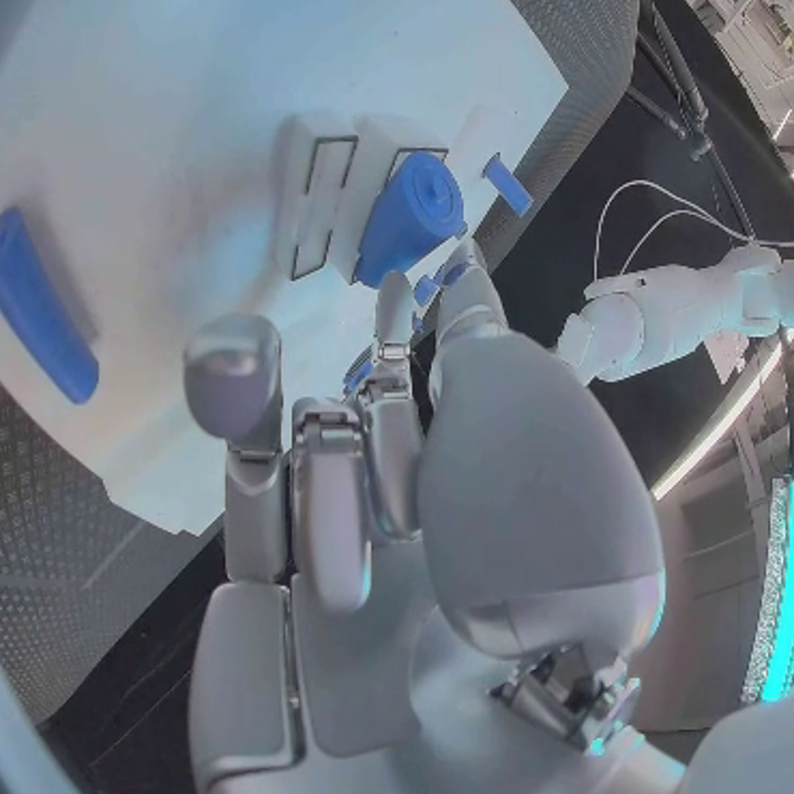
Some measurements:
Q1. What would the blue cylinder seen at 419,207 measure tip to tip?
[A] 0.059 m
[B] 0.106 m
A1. [A] 0.059 m

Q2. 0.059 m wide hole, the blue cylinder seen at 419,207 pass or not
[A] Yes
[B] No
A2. [A] Yes

